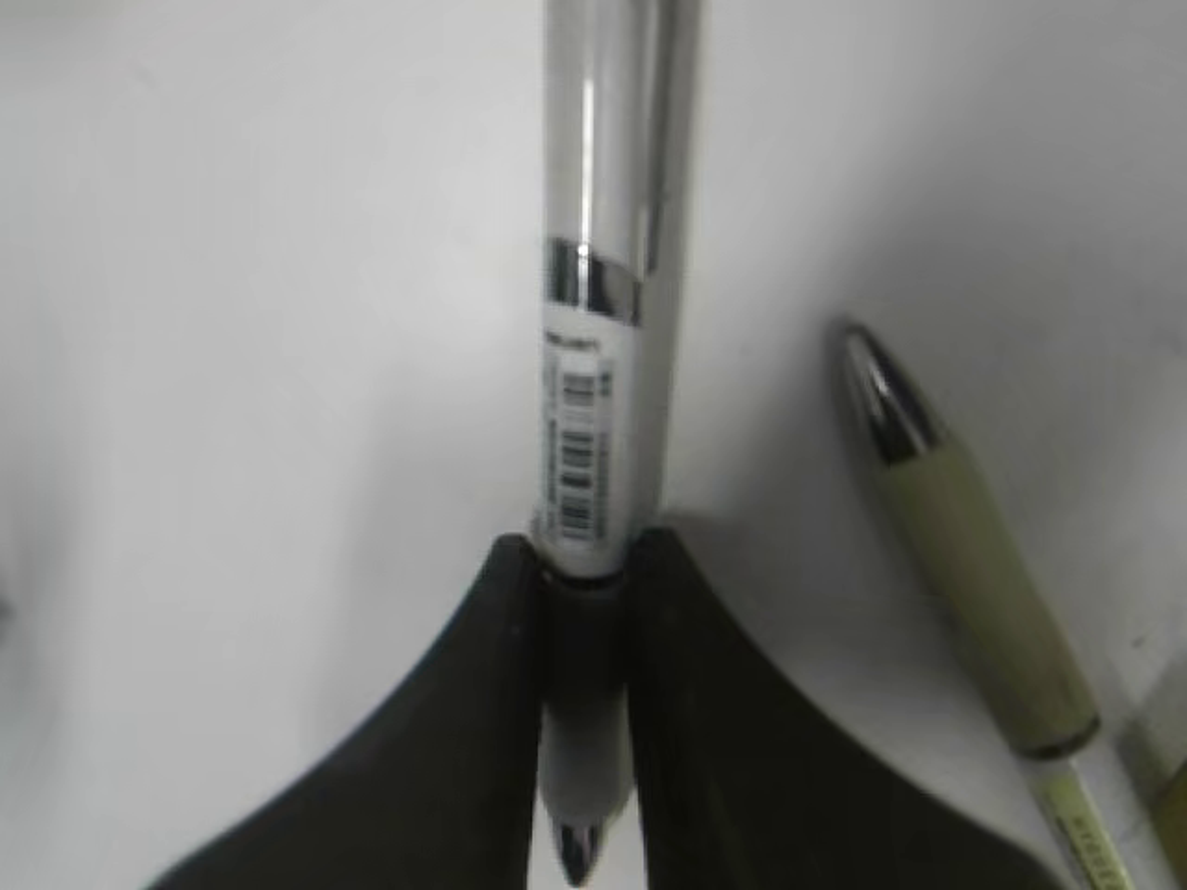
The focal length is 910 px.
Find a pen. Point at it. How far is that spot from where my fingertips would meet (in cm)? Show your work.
Where the fingertips would meet: pixel (588, 601), depth ~ 12.1 cm
Pen: pixel (937, 499), depth ~ 11.0 cm
Ahead = object depth - fingertip depth = 11.0 - 12.1 = -1.1 cm
Right of the fingertips ~ 4.2 cm
Down from the fingertips ~ -1.5 cm
Distance = sqrt(ahead**2 + right**2 + down**2) = sqrt((-1.1)**2 + 4.2**2 + (-1.5)**2) = 4.6 cm
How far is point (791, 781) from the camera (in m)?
0.07
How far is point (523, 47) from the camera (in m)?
0.10
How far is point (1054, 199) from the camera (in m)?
0.10
